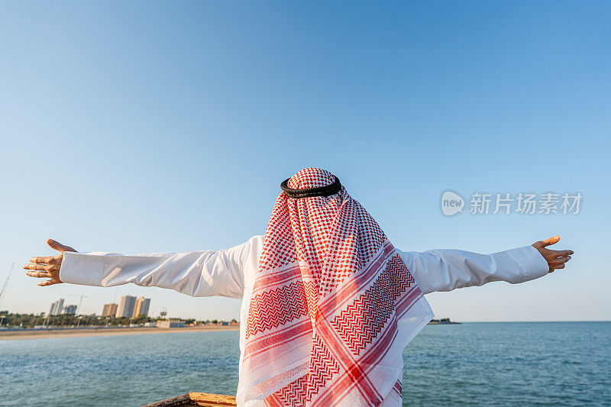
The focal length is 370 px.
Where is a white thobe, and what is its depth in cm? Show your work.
Location: (247, 262)
Endpoints: (59, 273), (548, 269)
Apparent size = √((548 − 59)² + (273 − 269)²) = 489 px
Real size ≈ 159.3 cm
Distance = focal length × real size ÷ apparent size = 370 × 159.3 ÷ 489 = 120.5 cm
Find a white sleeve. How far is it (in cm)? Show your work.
Location: (165, 269)
Endpoints: (59, 269), (252, 260)
Apparent size = √((252 − 59)² + (269 − 260)²) = 193 px
Real size ≈ 62.1 cm
Distance = focal length × real size ÷ apparent size = 370 × 62.1 ÷ 193 = 119.1 cm
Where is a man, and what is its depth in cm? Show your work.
Location: (314, 294)
Endpoints: (24, 267), (562, 267)
Apparent size = 562 − 24 = 538 px
Real size ≈ 157.8 cm
Distance = focal length × real size ÷ apparent size = 370 × 157.8 ÷ 538 = 108.5 cm
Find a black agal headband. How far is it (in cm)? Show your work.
Location: (311, 190)
Endpoints: (282, 190), (341, 188)
Apparent size = √((341 − 282)² + (190 − 188)²) = 59 px
Real size ≈ 19.1 cm
Distance = focal length × real size ÷ apparent size = 370 × 19.1 ÷ 59 = 119.8 cm
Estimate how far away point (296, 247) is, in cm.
112.9
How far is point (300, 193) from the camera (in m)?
1.218
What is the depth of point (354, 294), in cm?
98.9
